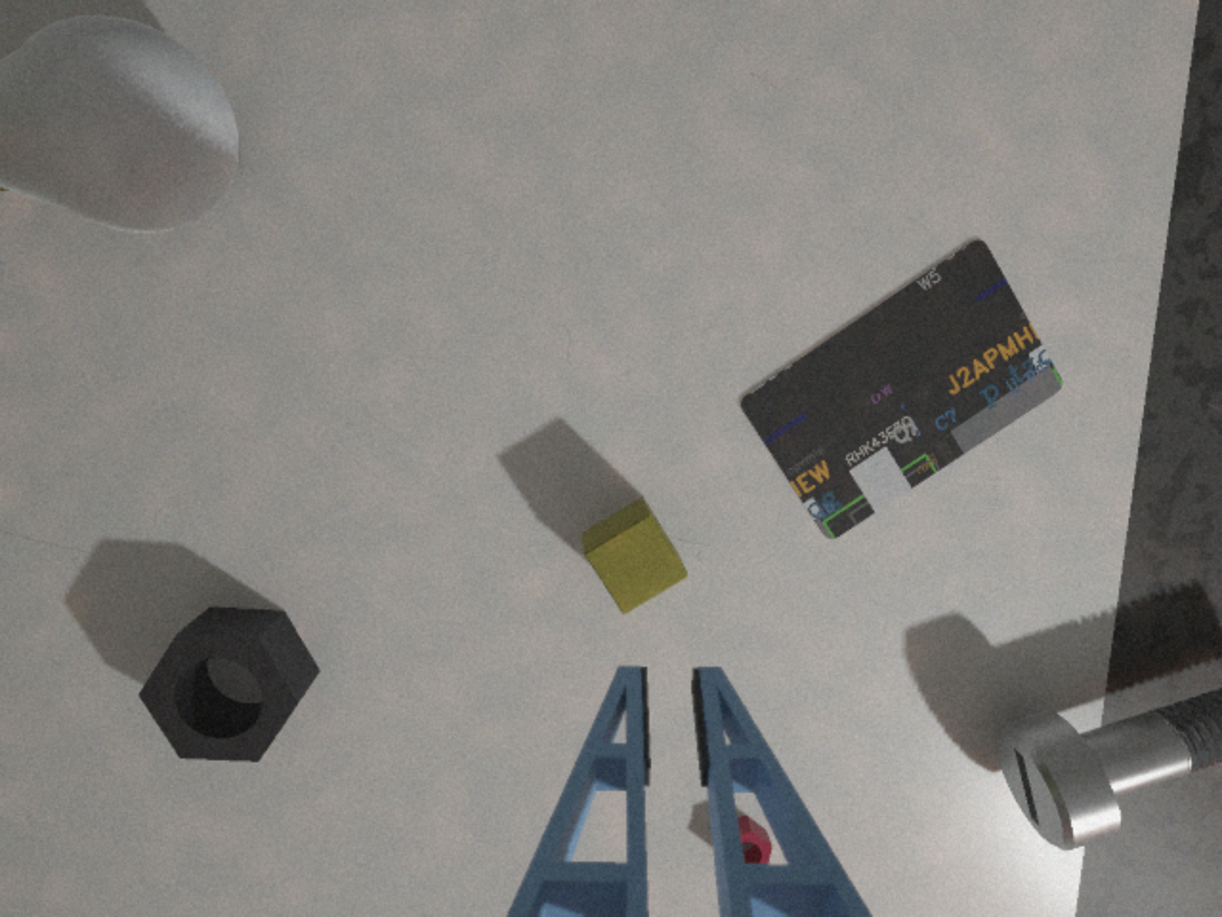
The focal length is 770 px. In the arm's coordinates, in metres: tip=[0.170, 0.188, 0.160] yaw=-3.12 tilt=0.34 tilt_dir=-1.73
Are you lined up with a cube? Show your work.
Cube: pixel (632, 556)
Going straight down, the gripper lands at: (639, 568)
Gap right in the picture ≈ -0.002 m
Gap up in the picture ≈ 0.003 m
Picture right, in the arm's axes = (cos(yaw), sin(yaw)) = (cos(-3.12), sin(-3.12)) = (-1.000, -0.022)
Picture up, in the arm's axes = (-sin(yaw), cos(yaw)) = (0.022, -1.000)
Move = gap right * picture right + gap up * picture up = -0.002 * (-1.000, -0.022) + 0.003 * (0.022, -1.000) = (0.002, -0.003) m
Goal = tip + move = (0.170, 0.188) + (0.002, -0.003) = (0.172, 0.185) m
Length of the move = sqrt(0.002^2 + (-0.003)^2) = 0.004 m
Lined up (within 0.02 m)? 0.004 < 0.02, so yes
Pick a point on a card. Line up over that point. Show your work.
Card: pixel (904, 390)
Going straight down, the gripper lands at: (639, 568)
Gap right in the picture ≈ 0.081 m
Gap up in the picture ≈ 0.048 m
Picture right, in the arm's axes = (cos(yaw), sin(yaw)) = (cos(-3.12), sin(-3.12)) = (-1.000, -0.022)
Picture up, in the arm's axes = (-sin(yaw), cos(yaw)) = (0.022, -1.000)
Move = gap right * picture right + gap up * picture up = 0.081 * (-1.000, -0.022) + 0.048 * (0.022, -1.000) = (-0.080, -0.050) m
Goal = tip + move = (0.170, 0.188) + (-0.080, -0.050) = (0.090, 0.138) m
Length of the move = sqrt((-0.080)^2 + (-0.050)^2) = 0.094 m
Lined up before moving (within 0.02 m)? 0.094 >= 0.02, so no
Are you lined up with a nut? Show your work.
Nut: pixel (210, 711)
Going straight down, the gripper lands at: (639, 568)
Gap right in the picture ≈ -0.128 m
Gap up in the picture ≈ -0.047 m
Picture right, in the arm's axes = (cos(yaw), sin(yaw)) = (cos(-3.12), sin(-3.12)) = (-1.000, -0.022)
Picture up, in the arm's axes = (-sin(yaw), cos(yaw)) = (0.022, -1.000)
Move = gap right * picture right + gap up * picture up = -0.128 * (-1.000, -0.022) + (-0.047) * (0.022, -1.000) = (0.127, 0.050) m
Goal = tip + move = (0.170, 0.188) + (0.127, 0.050) = (0.297, 0.238) m
Length of the move = sqrt(0.127^2 + 0.050^2) = 0.136 m
Lined up (within 0.02 m)? 0.136 >= 0.02, so no
